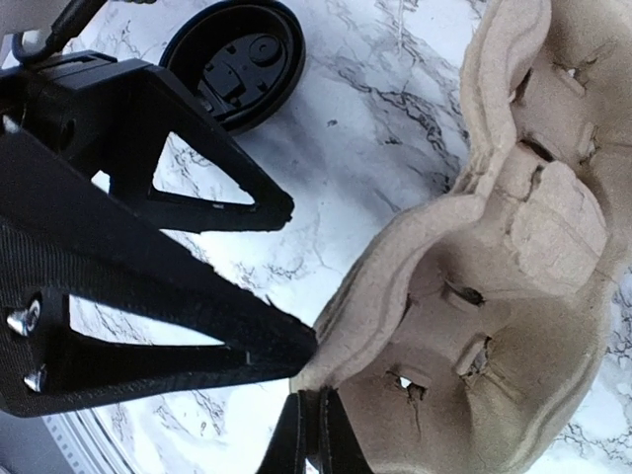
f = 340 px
**Question:** Does pixel (504,394) appear closer to the camera than pixel (487,157) in this picture? (yes/no)
**Answer:** No

**Question:** Farther one, pixel (502,357) or pixel (467,61)?
**Answer:** Pixel (502,357)

**Question:** Along the viewing direction, how far away is pixel (217,158) (cm)?
**Answer:** 12.2cm

